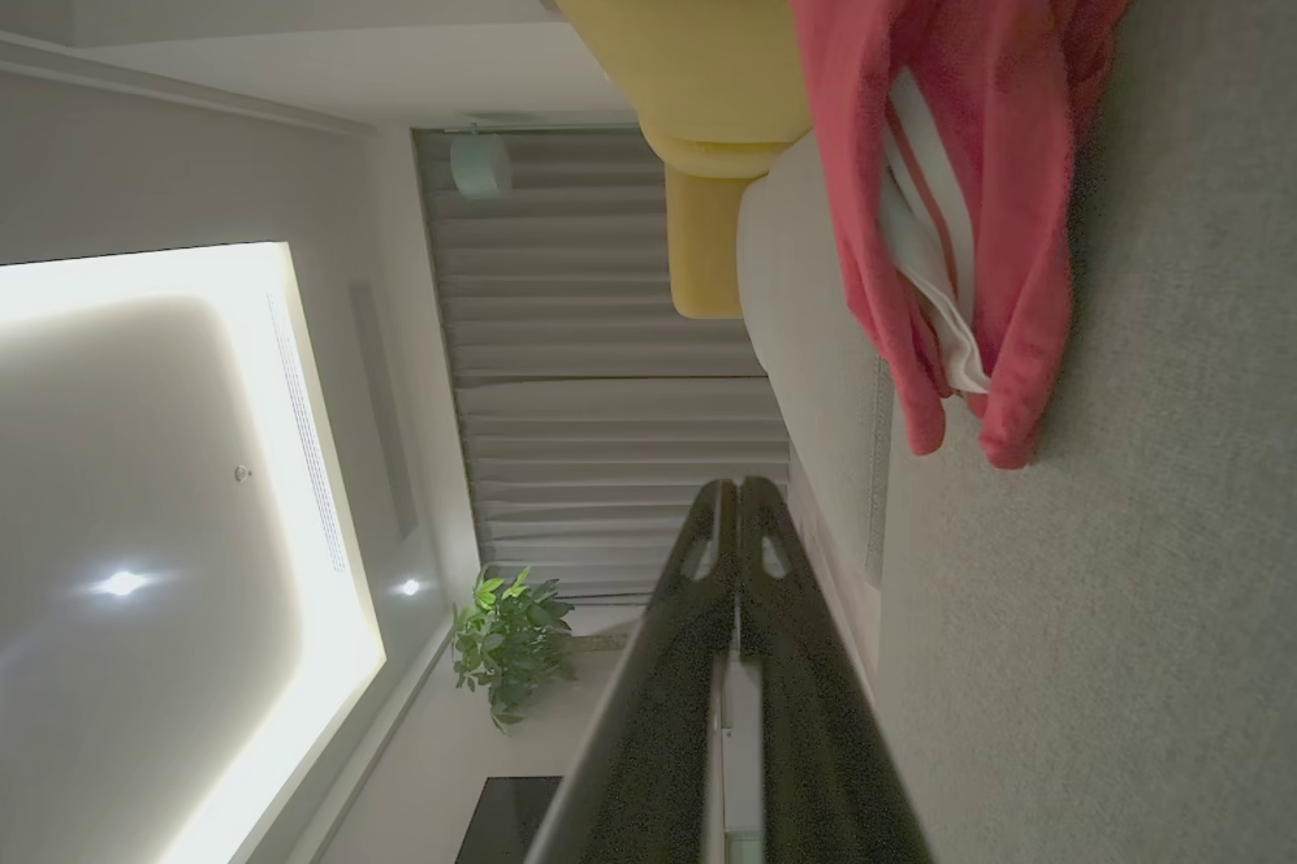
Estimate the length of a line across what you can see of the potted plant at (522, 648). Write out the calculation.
Actual size ≈ 59.4 cm
Endpoints: (457, 650), (565, 648)
Size in the image = √((565 − 457)² + (650 − 648)²) = 108 px
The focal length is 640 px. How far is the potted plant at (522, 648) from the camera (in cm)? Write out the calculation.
Depth = focal length × actual size ÷ size in the image = 640 × 59.4 ÷ 108 = 352.0 cm
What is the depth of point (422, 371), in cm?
382.2
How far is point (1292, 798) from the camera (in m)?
0.13
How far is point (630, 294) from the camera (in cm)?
383.2
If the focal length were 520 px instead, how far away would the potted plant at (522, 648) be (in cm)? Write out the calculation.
Depth = focal length × actual size ÷ size in the image = 520 × 59.4 ÷ 108 = 286.0 cm
